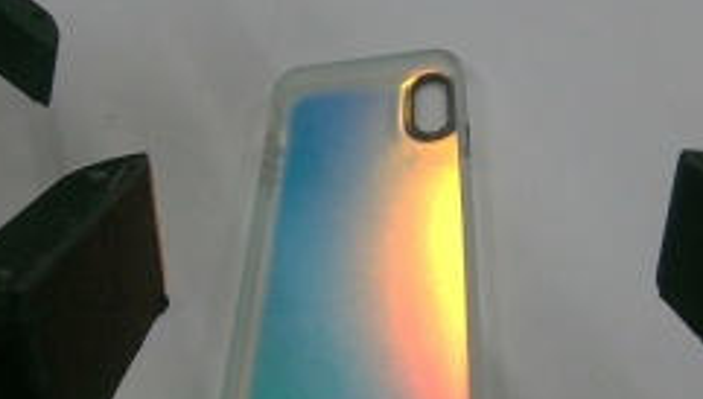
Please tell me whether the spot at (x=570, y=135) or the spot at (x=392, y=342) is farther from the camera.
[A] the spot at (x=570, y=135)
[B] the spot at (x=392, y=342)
A
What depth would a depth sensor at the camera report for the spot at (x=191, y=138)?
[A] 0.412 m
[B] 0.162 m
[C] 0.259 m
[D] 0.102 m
C
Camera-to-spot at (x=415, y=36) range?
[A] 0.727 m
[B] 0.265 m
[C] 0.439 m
B
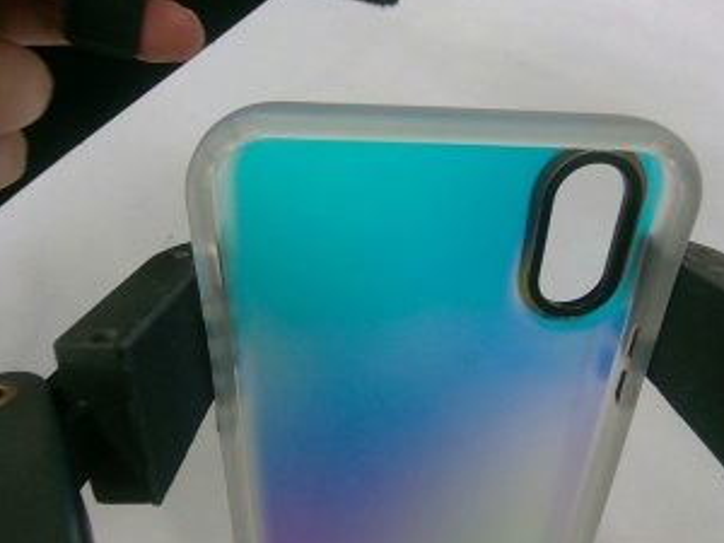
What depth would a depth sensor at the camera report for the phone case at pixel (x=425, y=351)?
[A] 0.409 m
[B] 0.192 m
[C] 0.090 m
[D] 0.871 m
C
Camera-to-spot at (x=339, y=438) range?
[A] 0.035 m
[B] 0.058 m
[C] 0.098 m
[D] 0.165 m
C
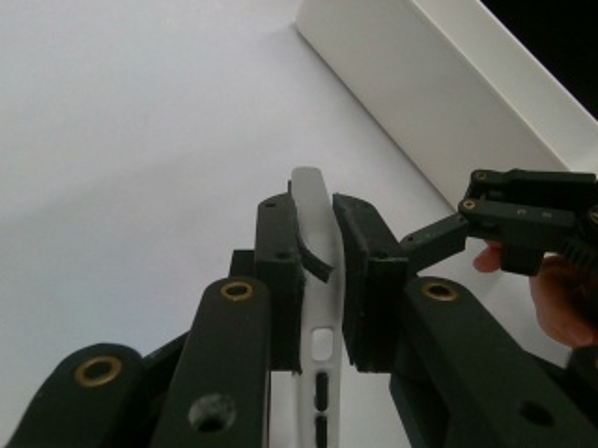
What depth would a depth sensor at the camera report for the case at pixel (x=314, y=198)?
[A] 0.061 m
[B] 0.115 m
B
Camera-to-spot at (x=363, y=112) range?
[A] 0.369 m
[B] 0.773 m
A
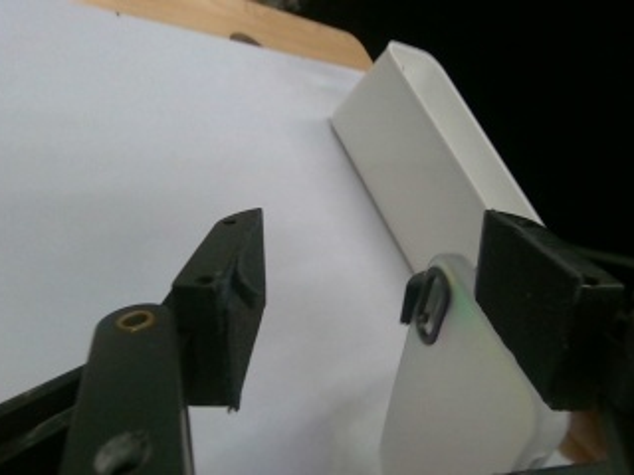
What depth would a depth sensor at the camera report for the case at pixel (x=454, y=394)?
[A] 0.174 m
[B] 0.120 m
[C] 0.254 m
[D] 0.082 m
A
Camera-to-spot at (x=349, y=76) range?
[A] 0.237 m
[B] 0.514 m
B
